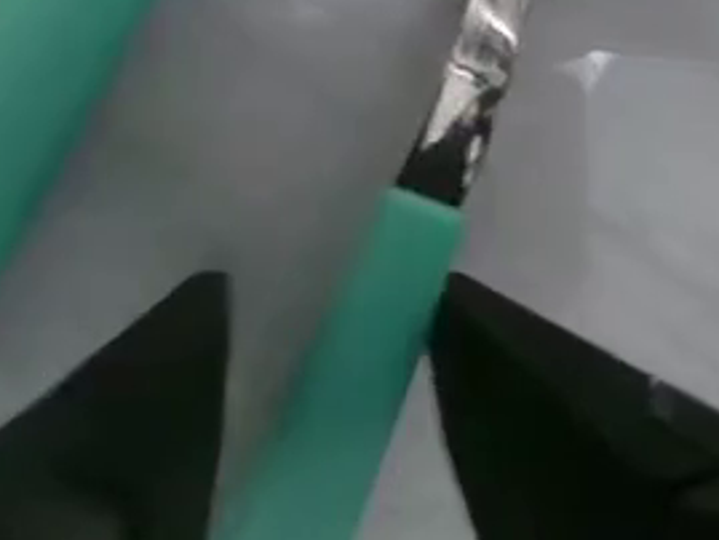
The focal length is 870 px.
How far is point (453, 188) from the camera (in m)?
0.092
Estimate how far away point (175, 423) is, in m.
0.071
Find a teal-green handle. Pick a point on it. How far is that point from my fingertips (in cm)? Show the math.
Where the fingertips would meet: pixel (322, 303), depth ≈ 10.9 cm
Teal-green handle: pixel (292, 522), depth ≈ 8.8 cm
Ahead = object depth - fingertip depth = 8.8 - 10.9 = -2.1 cm
Right of the fingertips ≈ -0.5 cm
Down from the fingertips ≈ 1.9 cm
Total distance = sqrt(ahead^2 + right^2 + down^2) = sqrt((-2.1)^2 + (-0.5)^2 + 1.9^2) = 2.9 cm
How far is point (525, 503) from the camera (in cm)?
7.8
